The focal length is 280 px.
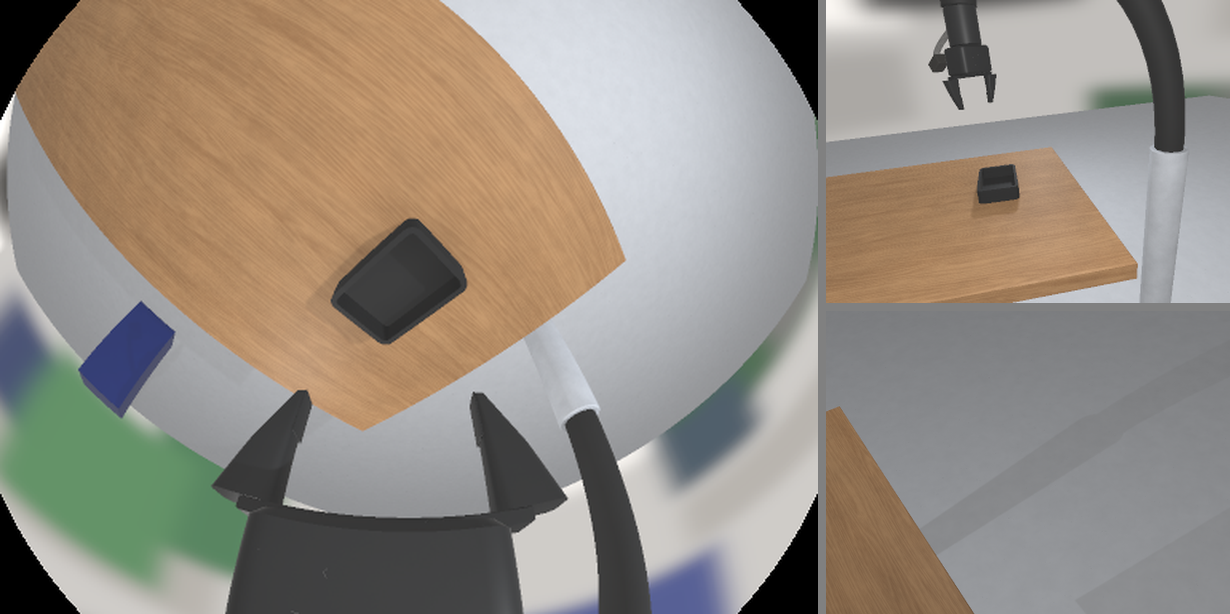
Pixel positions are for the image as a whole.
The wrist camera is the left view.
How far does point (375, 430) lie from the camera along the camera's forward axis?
201.3 cm

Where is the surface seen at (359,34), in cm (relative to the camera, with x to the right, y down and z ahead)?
(-4.3, -23.9, 16.0)

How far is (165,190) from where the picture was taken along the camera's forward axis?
0.230 metres

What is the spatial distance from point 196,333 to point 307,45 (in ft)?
6.371

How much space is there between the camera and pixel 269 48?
0.159 meters

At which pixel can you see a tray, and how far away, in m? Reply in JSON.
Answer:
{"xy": [400, 283], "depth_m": 0.302}

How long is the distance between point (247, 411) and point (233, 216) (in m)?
2.314

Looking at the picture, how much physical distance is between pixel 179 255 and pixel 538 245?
1.464ft

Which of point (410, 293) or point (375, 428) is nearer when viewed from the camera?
point (410, 293)

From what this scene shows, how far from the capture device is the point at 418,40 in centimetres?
16.4

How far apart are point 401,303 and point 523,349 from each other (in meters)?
1.386

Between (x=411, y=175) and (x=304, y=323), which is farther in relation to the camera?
(x=304, y=323)

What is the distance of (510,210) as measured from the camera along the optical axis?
0.255m

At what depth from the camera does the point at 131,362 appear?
111.5 cm

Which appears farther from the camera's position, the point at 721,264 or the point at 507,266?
the point at 721,264

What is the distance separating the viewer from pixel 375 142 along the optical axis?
0.727 ft

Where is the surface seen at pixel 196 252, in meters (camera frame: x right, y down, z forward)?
(-0.273, -0.068, 0.280)

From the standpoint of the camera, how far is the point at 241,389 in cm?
180.2
